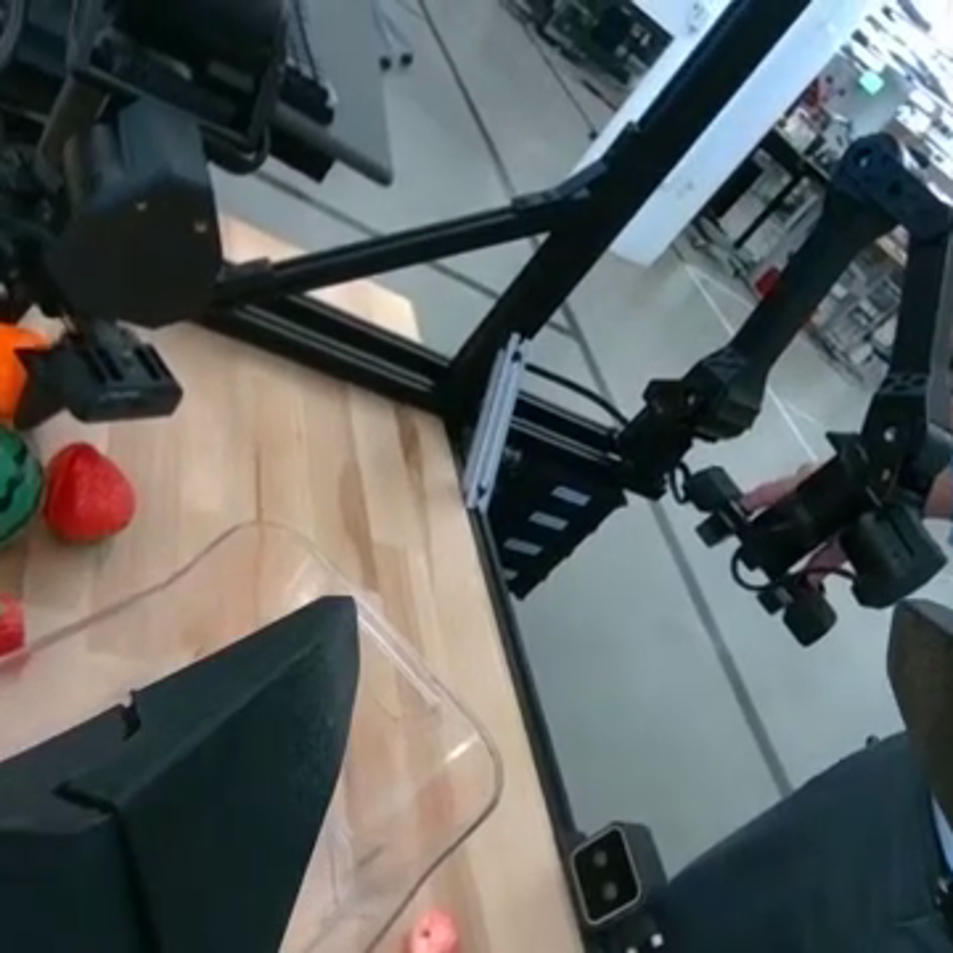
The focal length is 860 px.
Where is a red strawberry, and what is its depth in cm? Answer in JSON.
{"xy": [93, 499], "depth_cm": 43.6}
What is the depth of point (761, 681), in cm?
262.2
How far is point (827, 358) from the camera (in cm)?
530.7
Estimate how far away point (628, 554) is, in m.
2.636
